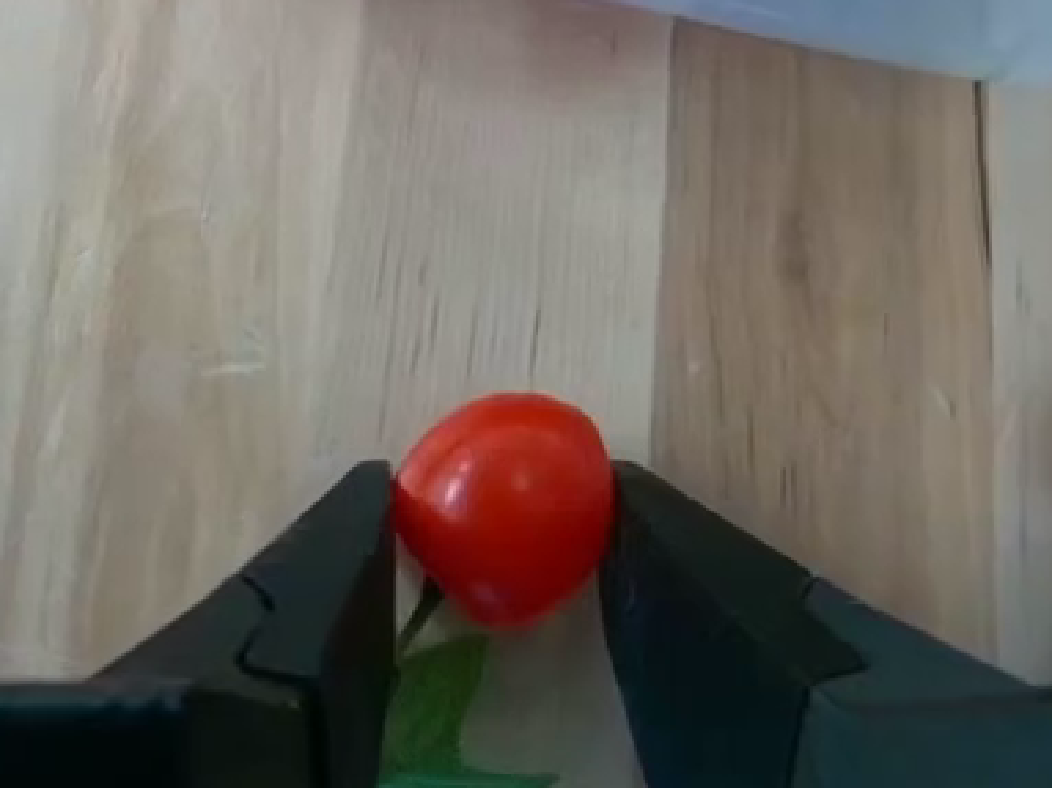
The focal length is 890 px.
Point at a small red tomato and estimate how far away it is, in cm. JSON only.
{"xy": [504, 503], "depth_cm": 9.3}
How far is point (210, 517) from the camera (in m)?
0.12
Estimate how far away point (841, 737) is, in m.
0.05
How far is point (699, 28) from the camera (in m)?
0.13
